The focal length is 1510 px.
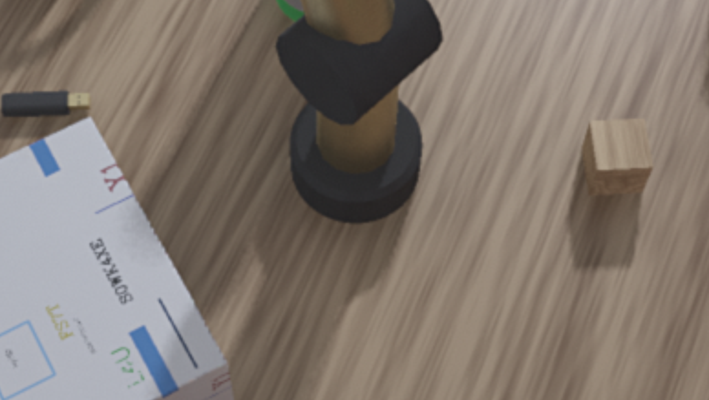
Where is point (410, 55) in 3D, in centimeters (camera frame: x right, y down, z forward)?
(2.7, -7.0, 73.1)

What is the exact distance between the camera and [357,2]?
696 mm

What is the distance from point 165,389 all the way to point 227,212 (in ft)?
0.468

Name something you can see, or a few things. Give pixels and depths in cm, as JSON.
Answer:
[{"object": "plug", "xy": [42, 103], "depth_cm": 86.8}, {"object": "block", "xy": [616, 156], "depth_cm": 83.5}]

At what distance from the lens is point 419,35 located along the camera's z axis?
2.395ft

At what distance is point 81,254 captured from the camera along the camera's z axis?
0.770m

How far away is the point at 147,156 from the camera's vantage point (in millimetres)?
866

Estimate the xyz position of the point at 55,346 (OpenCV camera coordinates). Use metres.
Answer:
(-0.149, 0.073, 0.748)

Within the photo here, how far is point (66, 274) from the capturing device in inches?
30.13

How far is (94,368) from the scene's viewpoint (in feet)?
2.438

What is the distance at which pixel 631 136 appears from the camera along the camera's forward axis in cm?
84.1

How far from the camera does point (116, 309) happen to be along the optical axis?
0.757m
